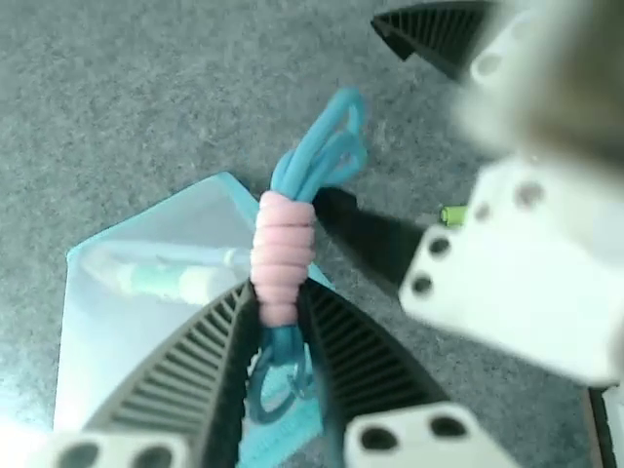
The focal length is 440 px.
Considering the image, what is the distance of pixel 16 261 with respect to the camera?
31.4 cm

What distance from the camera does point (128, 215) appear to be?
1.038 feet

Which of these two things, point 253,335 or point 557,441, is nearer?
point 253,335

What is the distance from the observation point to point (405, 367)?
0.093 m

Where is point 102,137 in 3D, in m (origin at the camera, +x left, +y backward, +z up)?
(0.157, -0.334, 0.074)

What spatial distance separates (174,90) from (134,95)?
3.2cm

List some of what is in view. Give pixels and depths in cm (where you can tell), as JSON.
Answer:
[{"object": "pouch", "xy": [146, 331]}, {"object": "grey mat", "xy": [117, 89], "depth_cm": 34.4}]

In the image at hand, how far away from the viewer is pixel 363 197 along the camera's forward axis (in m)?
0.303

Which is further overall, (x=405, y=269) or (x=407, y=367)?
(x=405, y=269)

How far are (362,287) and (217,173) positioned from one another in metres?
0.131

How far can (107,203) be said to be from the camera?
0.320 meters

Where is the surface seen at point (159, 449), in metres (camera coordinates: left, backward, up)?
(0.025, -0.073, -0.035)

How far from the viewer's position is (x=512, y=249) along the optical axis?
0.103 meters

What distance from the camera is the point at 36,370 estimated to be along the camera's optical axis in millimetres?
294

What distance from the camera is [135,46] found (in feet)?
1.157

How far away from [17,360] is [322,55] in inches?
12.00

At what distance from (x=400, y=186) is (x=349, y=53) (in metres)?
0.113

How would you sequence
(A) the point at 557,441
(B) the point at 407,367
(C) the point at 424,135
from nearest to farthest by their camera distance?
(B) the point at 407,367, (A) the point at 557,441, (C) the point at 424,135
